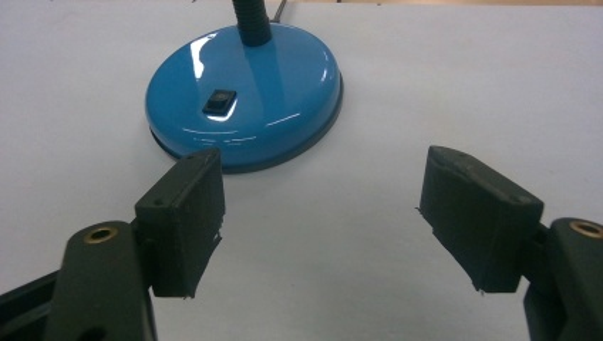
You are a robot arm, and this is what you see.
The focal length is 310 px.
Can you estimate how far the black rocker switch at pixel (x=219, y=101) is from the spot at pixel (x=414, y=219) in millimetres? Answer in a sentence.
The estimated distance from the black rocker switch at pixel (x=219, y=101) to the spot at pixel (x=414, y=219) is 136 mm.
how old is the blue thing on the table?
Can't tell its age from a photo.
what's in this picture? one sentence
A wrist-camera style view of two dark gripper jaws above a whitish table, with a shiny blue disc-shaped base and a dark stem rising from it near the top.
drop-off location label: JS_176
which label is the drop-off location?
JS_176
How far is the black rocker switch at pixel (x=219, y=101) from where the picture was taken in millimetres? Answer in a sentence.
From where the picture was taken, the black rocker switch at pixel (x=219, y=101) is about 195 mm away.
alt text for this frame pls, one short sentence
Two black gripper fingers open over a pale tabletop with a round, glossy blue base behind them.
